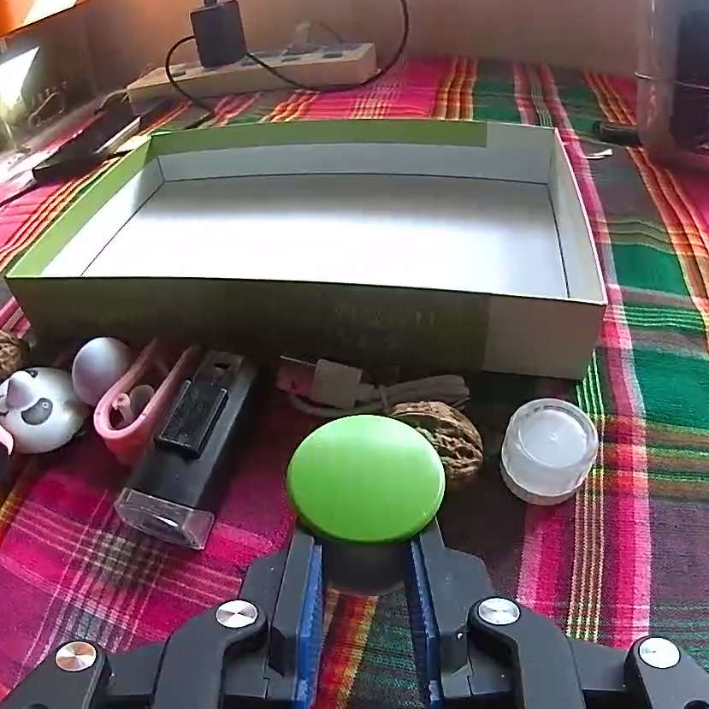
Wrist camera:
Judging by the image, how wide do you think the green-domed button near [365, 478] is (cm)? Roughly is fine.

3 centimeters

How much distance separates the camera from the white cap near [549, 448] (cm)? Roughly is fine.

14 centimeters

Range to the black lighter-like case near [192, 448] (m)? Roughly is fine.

0.14 meters

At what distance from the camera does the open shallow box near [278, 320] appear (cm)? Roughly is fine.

18 centimeters

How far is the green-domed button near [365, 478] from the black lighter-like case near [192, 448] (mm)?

60 millimeters

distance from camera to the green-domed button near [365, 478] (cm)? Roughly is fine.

11 centimeters

